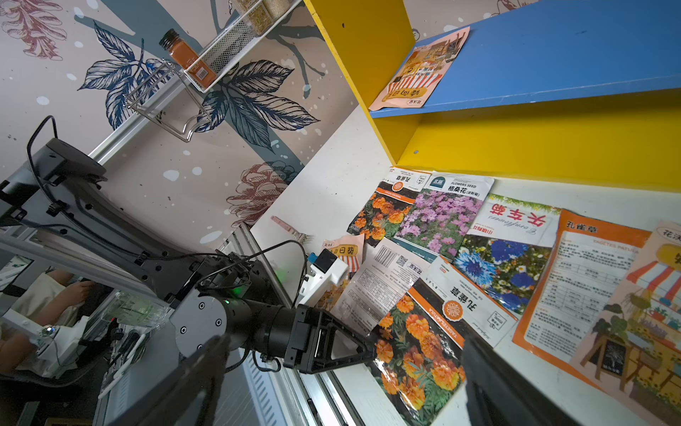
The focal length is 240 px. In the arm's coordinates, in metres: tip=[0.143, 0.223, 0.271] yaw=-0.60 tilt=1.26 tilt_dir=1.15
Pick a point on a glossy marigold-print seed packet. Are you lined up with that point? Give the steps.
Glossy marigold-print seed packet: pixel (379, 218)
Going straight down, the gripper lands at: (461, 412)
Offset right in the picture ≈ -0.064 m
Offset up in the picture ≈ 0.290 m
Picture right, in the arm's axes = (cos(yaw), sin(yaw)) = (cos(-0.60), sin(-0.60)) = (0.825, -0.565)
Picture up, in the arm's axes = (-sin(yaw), cos(yaw)) = (0.565, 0.825)
Move = offset right * picture right + offset up * picture up = -0.064 * (0.825, -0.565) + 0.290 * (0.565, 0.825) = (0.111, 0.275) m
Goal = tip + move = (0.143, 0.223) + (0.111, 0.275) = (0.254, 0.498) m
Distance to move = sqrt(0.111^2 + 0.275^2) = 0.297 m
Lined up (within 0.02 m)? 0.297 >= 0.02, so no
